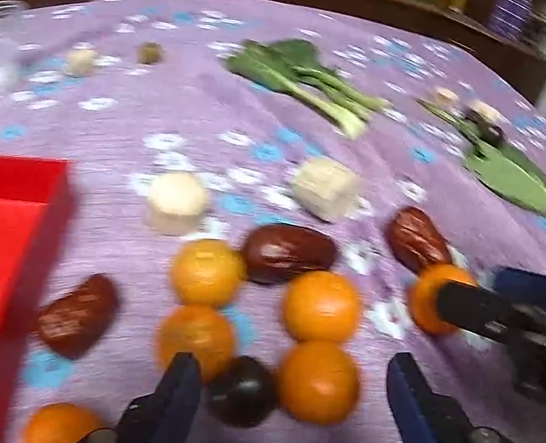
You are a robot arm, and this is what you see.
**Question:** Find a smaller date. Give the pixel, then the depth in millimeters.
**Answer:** x=77, y=316, 145 mm

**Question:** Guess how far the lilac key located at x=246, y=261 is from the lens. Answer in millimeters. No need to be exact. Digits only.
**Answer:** Can't see any lilac key.

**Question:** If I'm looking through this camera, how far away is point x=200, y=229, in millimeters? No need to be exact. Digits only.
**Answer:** 218

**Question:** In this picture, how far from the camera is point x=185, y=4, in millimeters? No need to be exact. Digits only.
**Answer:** 541

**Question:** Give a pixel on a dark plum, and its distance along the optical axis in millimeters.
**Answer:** x=241, y=391, 134 mm

